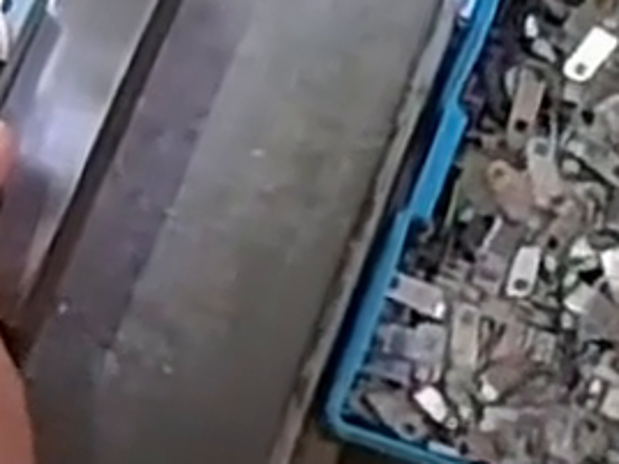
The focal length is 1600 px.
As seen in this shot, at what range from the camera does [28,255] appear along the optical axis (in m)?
0.288

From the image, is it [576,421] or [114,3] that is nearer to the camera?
[114,3]

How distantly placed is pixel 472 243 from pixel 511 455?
0.149 ft

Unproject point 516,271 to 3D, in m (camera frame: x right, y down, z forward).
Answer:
(0.044, 0.008, 0.341)

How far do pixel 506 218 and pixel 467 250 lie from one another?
0.037 feet

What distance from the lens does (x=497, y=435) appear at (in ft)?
1.081

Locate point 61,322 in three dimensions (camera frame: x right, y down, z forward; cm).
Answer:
(-4.8, 1.7, 31.0)

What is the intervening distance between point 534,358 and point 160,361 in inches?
3.14

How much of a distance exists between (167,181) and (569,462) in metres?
0.099

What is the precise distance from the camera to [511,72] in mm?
347

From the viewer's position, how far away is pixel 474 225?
34.2 cm

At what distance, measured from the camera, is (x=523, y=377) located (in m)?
0.334

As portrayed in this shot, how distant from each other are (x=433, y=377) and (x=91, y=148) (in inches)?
3.42

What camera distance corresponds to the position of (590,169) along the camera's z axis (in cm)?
34.3

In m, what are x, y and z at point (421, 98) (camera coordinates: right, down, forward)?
(0.023, -0.028, 0.334)

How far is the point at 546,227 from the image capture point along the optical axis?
1.125 ft

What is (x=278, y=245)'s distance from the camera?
0.317 meters

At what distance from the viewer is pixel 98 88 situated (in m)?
0.295

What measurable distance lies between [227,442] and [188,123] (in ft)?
0.208
